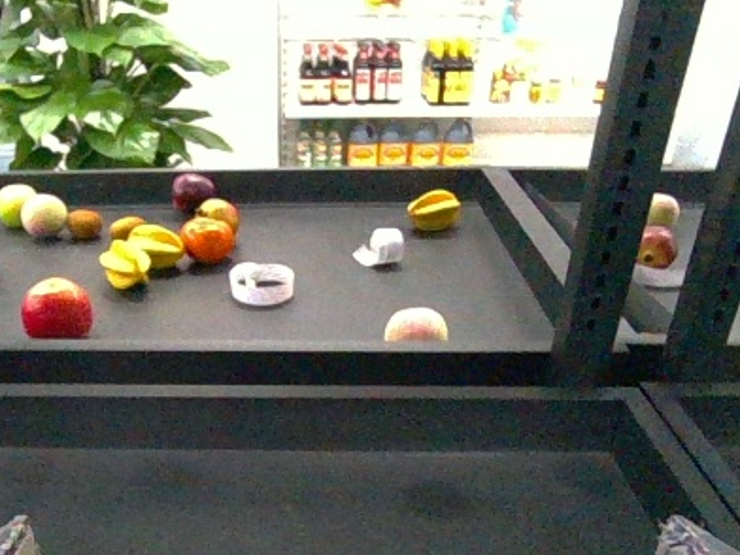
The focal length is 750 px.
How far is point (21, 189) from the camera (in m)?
1.398
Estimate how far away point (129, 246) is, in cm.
119.6
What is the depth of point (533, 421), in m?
0.789
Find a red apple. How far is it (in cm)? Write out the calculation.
Location: (57, 310)
Edges: (21, 307), (91, 307)
Size in pixels = 91 - 21 = 70 px
Actual size ≈ 9.1 cm
Distance from the camera = focal length * actual size / size in pixels = 750 * 9.1 / 70 = 97.5 cm
